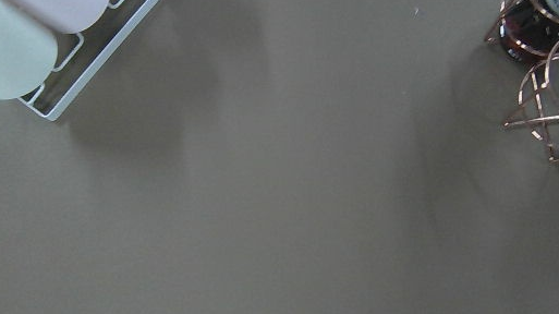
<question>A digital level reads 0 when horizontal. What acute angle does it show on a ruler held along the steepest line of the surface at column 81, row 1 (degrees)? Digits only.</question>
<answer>72</answer>
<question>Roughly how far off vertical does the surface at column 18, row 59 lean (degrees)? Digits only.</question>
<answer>19</answer>
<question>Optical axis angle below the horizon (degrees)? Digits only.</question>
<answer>76</answer>
